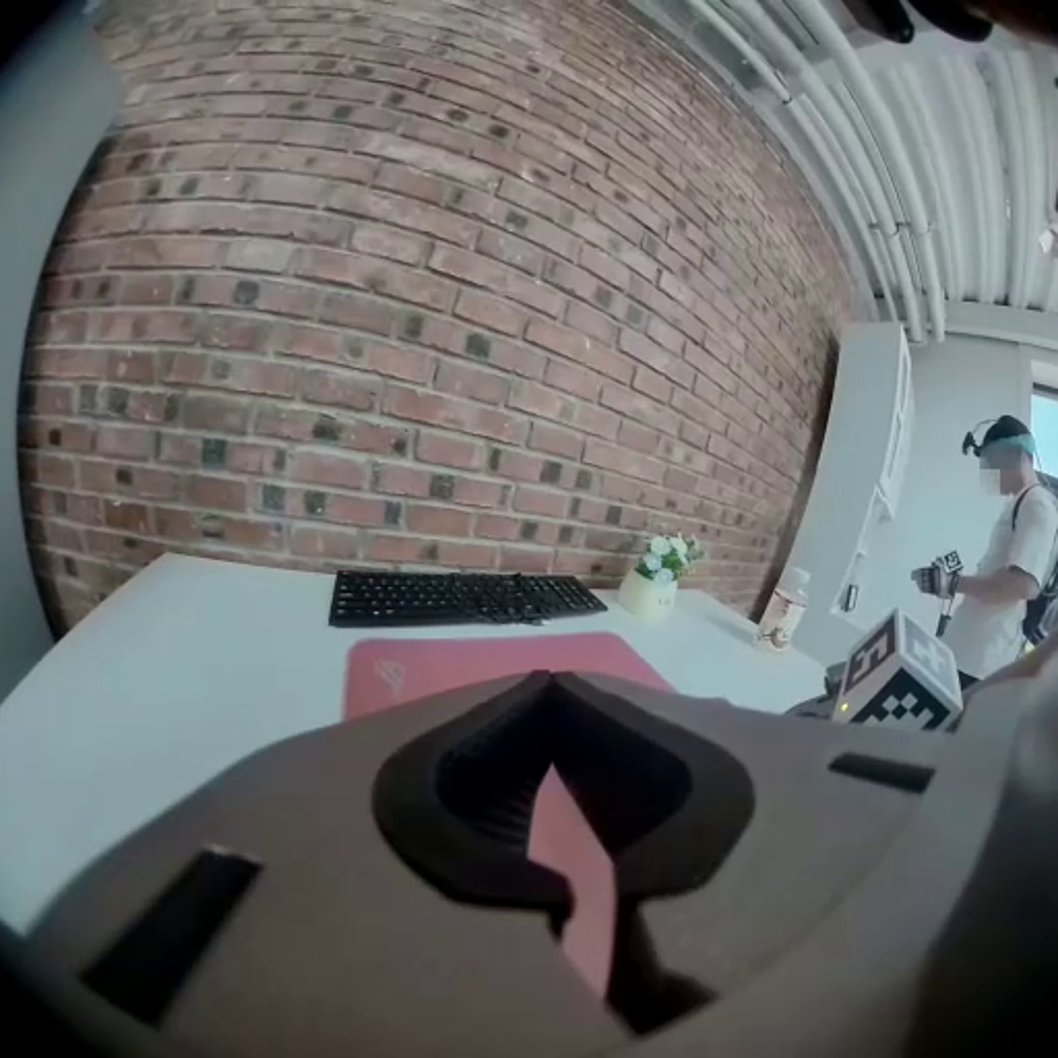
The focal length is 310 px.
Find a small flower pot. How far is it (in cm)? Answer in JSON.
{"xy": [643, 596], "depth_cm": 60.0}
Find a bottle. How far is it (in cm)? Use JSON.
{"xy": [786, 608], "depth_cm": 53.3}
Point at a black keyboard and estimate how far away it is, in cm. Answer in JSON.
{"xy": [368, 600], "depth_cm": 37.9}
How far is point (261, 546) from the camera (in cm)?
38.3
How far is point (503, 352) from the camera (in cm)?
47.1
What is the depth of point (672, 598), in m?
0.622
